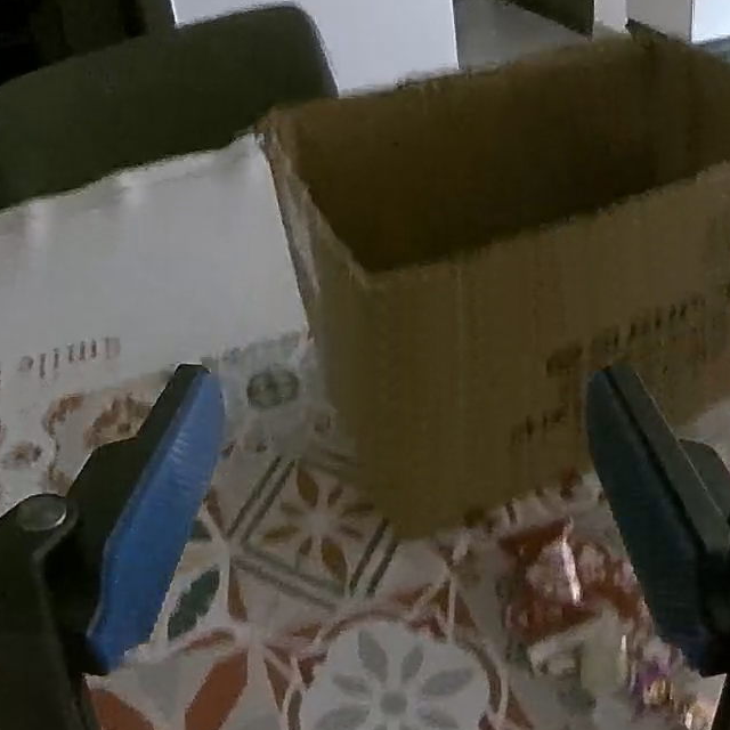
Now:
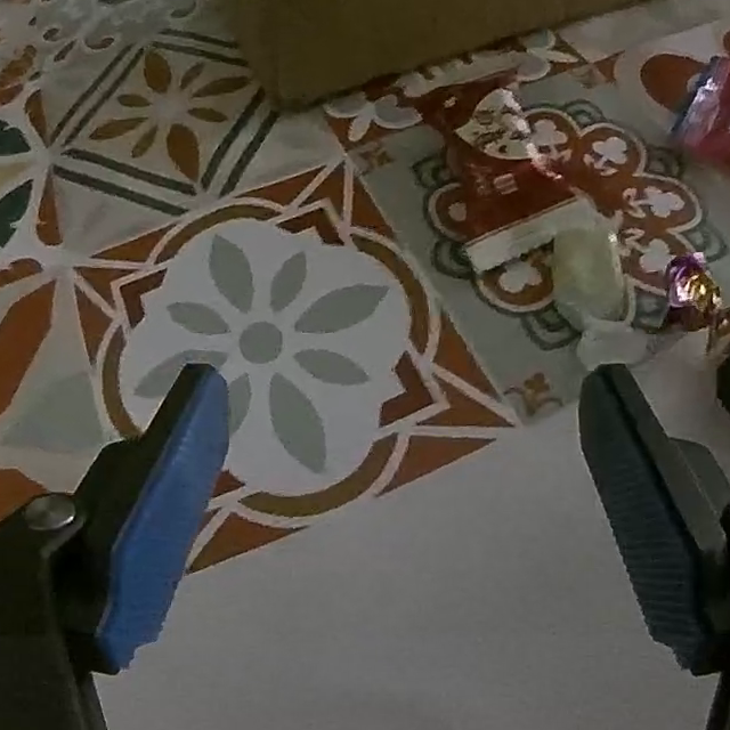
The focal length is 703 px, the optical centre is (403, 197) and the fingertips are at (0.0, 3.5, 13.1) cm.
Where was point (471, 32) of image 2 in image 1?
[543, 470]
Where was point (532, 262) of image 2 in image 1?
[568, 655]
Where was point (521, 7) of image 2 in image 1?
[579, 453]
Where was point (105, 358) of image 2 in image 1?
[289, 707]
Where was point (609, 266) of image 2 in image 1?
[617, 663]
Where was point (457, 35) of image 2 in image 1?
[533, 476]
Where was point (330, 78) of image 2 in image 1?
[439, 519]
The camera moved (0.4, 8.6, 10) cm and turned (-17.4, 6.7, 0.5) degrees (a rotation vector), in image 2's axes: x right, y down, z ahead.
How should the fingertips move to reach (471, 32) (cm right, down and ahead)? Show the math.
Match in image 1: (543, 470)
Lens distortion: too large to triangulate
Depth ≈ 22.7 cm
Right of the camera = (x - centre x) * depth / focal length = (471 - 403) * 22.7 / 703 = 2.2 cm
Down from the camera = (y - centre y) * depth / focal length = (32 - 197) * 22.7 / 703 = -5.3 cm
From the fingertips = (right, down, depth) - fingertips = (2.2, -5.3, 22.7) - (0.0, 3.5, 13.1) = (2.2, -8.8, 9.6) cm
Would the fingertips close on that exact spot? no
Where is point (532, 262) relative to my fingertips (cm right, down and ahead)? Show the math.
Match in image 1: (568, 655)
Lens distortion: too large to triangulate
Depth ≈ 17.9 cm
Right of the camera = (x - centre x) * depth / focal length = (532 - 403) * 17.9 / 703 = 3.3 cm
Down from the camera = (y - centre y) * depth / focal length = (262 - 197) * 17.9 / 703 = 1.7 cm
From the fingertips = (right, down, depth) - fingertips = (3.3, 1.7, 17.9) - (0.0, 3.5, 13.1) = (3.3, -1.8, 4.8) cm
Would the fingertips close on that exact spot? no
